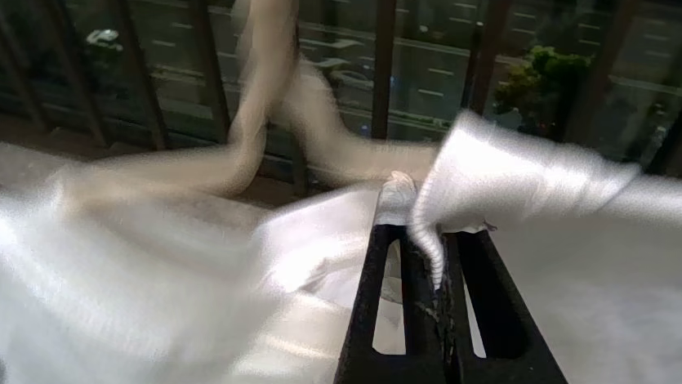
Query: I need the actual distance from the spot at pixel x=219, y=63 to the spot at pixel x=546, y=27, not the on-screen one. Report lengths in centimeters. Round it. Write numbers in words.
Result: Forty-six centimetres
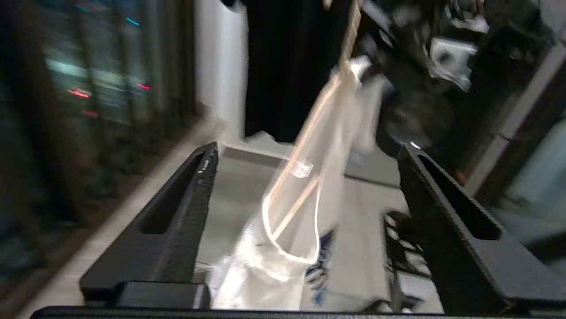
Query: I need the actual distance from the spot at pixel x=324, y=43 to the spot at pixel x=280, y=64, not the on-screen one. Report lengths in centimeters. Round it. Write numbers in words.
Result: Thirteen centimetres
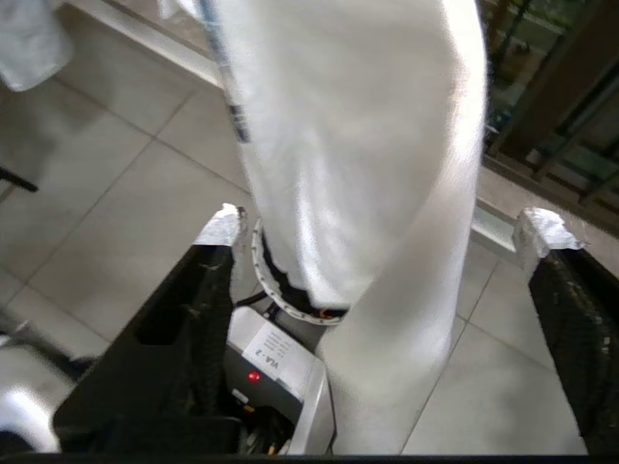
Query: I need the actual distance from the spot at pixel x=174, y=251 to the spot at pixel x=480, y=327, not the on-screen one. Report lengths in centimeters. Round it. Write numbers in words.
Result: Ninety-three centimetres
